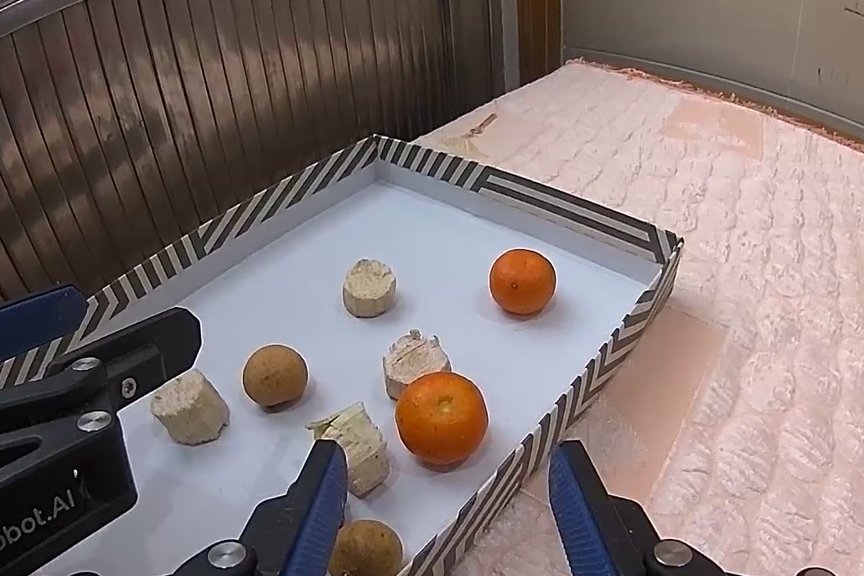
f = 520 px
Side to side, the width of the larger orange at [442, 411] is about 3 cm.
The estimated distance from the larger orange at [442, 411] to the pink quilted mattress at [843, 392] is 20 cm.
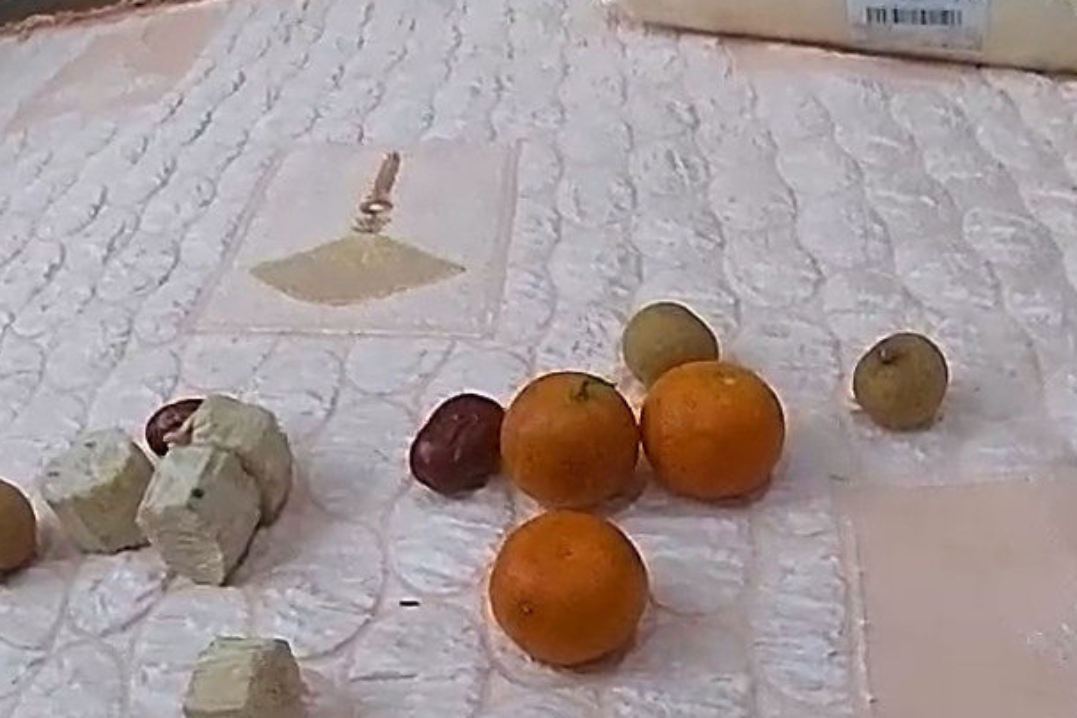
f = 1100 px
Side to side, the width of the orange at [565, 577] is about 3 cm.
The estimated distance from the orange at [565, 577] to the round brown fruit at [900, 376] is 10 cm.
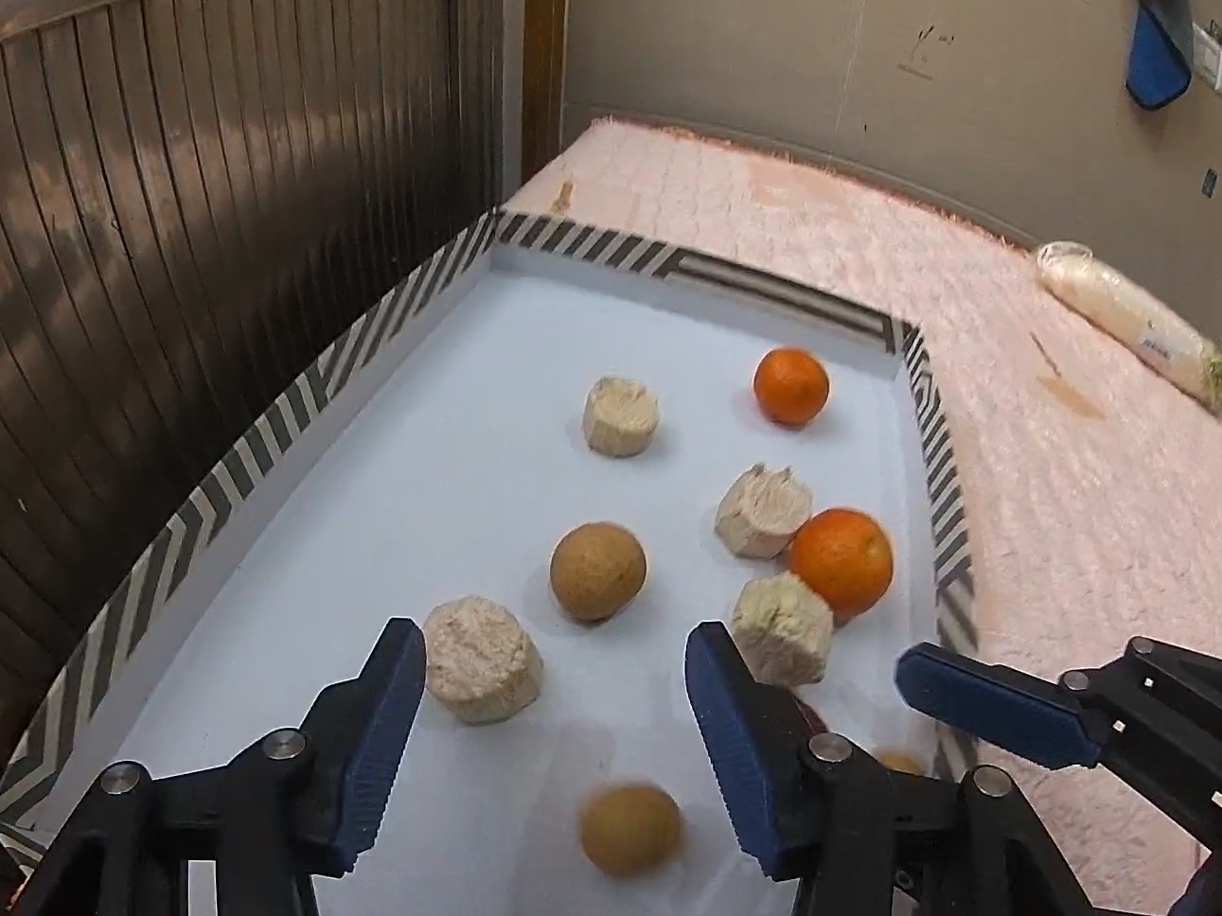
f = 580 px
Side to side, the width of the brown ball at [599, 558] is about 3 cm.
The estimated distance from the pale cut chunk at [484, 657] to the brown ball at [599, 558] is 4 cm.
